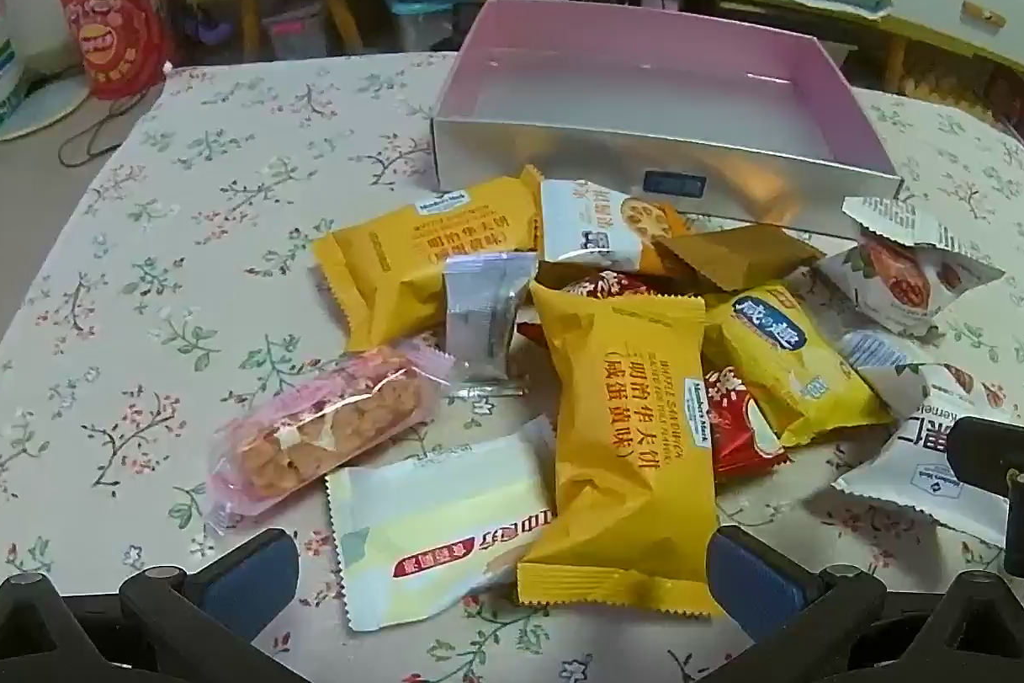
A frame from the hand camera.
**Question:** Would a 50 mm slot accommodate the pink pack at pixel (x=326, y=433) widthwise?
**Answer:** yes

**Question:** So which is further, the pale yellow pack at pixel (x=436, y=517) or the flowery tablecloth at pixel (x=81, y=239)?
**Answer:** the flowery tablecloth

**Question:** Which is the far one, the pink pack at pixel (x=326, y=433) or the big yellow pack at pixel (x=629, y=440)?
**Answer:** the pink pack

